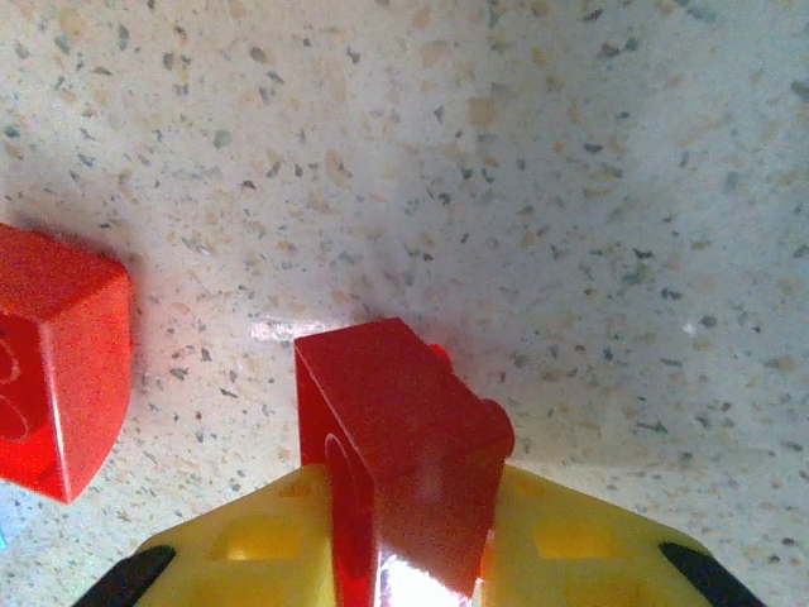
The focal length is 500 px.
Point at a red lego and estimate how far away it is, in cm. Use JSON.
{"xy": [66, 350], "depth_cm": 8.2}
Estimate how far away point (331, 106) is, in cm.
7.5
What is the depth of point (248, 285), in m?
0.094
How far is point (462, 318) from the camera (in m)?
0.087
